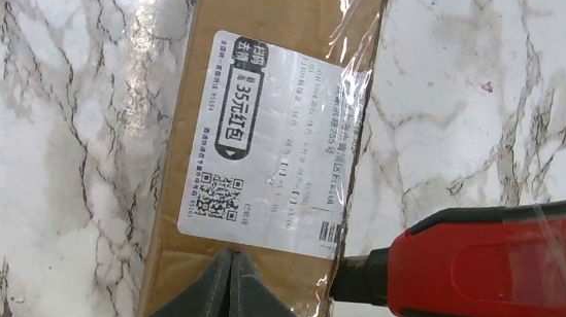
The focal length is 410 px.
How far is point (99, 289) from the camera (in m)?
0.209
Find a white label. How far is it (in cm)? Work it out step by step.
Location: (272, 157)
Edges: (256, 245), (293, 52)
Size in the image = sqrt((293 - 256)^2 + (245 - 52)^2) = 197 px
Actual size: about 7.4 cm
Depth = focal length * actual size / size in the image = 410 * 7.4 / 197 = 15.4 cm
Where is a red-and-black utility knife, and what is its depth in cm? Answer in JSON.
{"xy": [488, 271], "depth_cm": 9.6}
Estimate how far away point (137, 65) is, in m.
0.209
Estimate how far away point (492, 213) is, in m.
0.099
